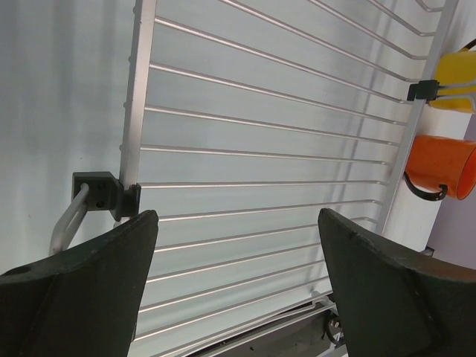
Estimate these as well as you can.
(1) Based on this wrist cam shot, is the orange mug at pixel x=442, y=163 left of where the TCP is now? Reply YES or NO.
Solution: NO
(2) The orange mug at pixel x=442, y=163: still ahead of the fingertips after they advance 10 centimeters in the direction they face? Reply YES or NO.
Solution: YES
